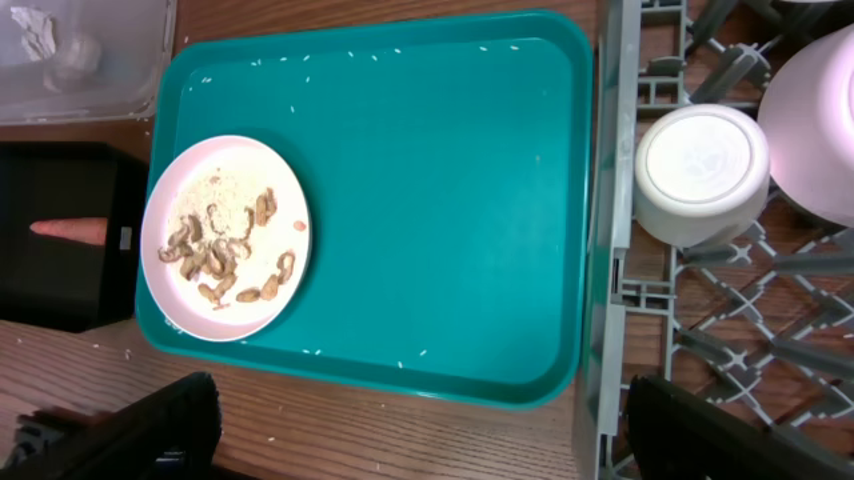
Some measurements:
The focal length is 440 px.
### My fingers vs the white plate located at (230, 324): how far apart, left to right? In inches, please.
left: 6.9 in

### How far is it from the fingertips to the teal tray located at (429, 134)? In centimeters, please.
29.2 cm

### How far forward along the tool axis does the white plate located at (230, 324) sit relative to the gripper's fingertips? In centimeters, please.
25.0 cm

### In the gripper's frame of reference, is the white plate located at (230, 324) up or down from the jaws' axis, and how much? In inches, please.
down: 6.4 in

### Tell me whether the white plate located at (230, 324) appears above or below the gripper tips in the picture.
above

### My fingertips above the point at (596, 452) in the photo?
yes

